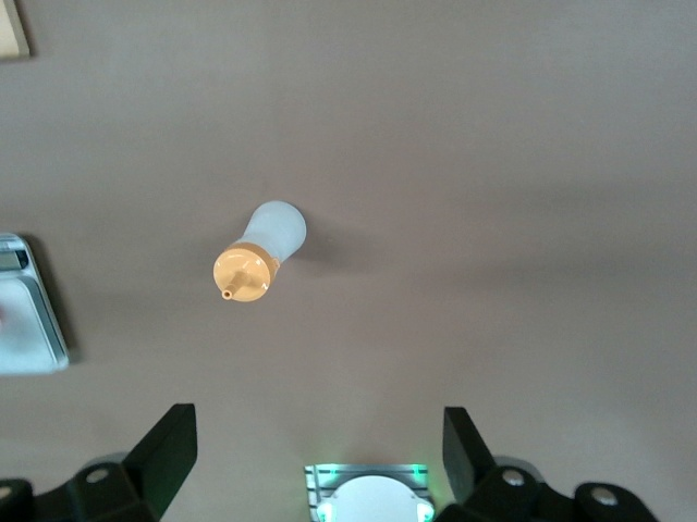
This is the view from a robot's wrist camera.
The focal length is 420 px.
Work out which of the spot at (621, 74) and the spot at (28, 252) is closer to the camera.
Answer:
spot at (621, 74)
The spot at (418, 492) is less than 370 millimetres from camera, true?
Answer:
no
Give the range difference of the spot at (677, 422) relative to the spot at (476, 143). In mm, please. Just the number.
Answer:
123
In this image, is the spot at (180, 284) over 1100 millimetres away from the camera?
Answer:
no
For this image, determine the depth of the spot at (169, 32). In mm, please. Just the number.
Answer:
458
If you stretched a string from the spot at (621, 74) straight to the spot at (677, 422), how long would it be, in mm? Just the number.
Answer:
498
